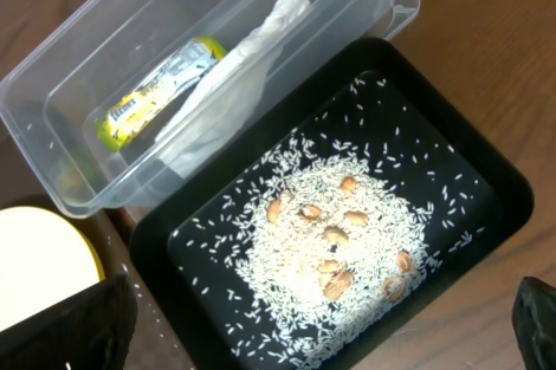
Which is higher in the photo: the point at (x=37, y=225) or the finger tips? the point at (x=37, y=225)
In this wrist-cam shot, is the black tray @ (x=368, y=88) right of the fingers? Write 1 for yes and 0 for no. 1
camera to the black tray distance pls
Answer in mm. 336
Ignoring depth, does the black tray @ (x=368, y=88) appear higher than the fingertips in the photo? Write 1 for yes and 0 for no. 1
